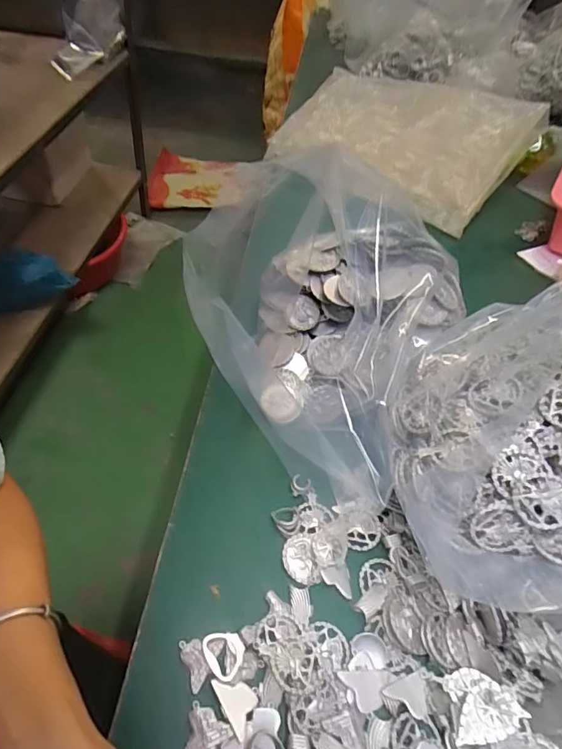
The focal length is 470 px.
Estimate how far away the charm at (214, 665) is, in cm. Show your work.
Opposite edges: (223, 632), (223, 682)
Real span: about 3.4 cm
Span in pixels = 682 - 632 = 50 px
Distance = focal length * real span / span in pixels = 470 * 3.4 / 50 = 32.0 cm
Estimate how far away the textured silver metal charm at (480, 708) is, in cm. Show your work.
Opposite edges: (469, 667), (485, 746)
Real span: about 5.1 cm
Span in pixels = sqrt((485 - 469)^2 + (746 - 667)^2) = 81 px
Distance = focal length * real span / span in pixels = 470 * 5.1 / 81 = 29.6 cm
